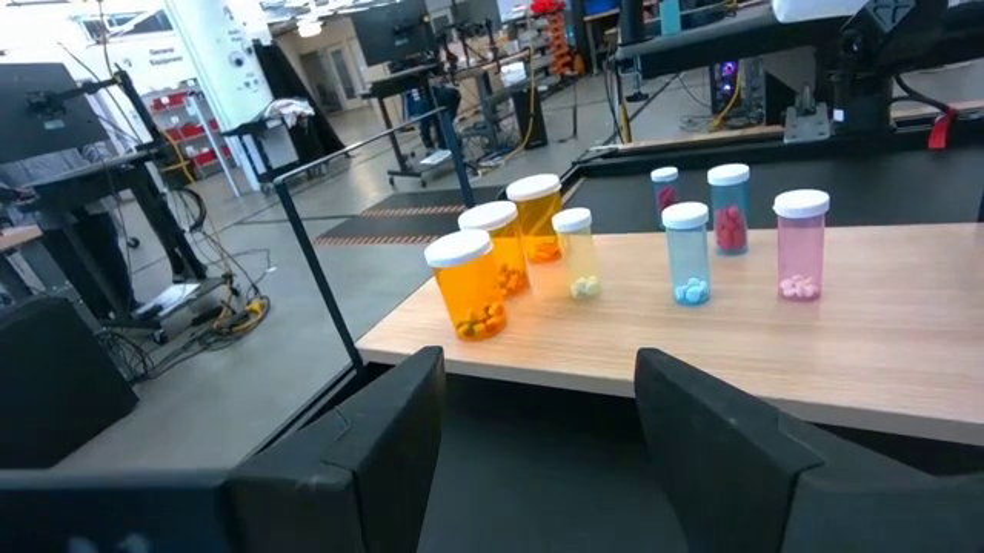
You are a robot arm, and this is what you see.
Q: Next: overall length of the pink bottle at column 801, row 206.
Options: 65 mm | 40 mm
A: 65 mm
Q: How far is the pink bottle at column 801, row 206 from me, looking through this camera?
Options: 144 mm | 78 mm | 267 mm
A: 267 mm
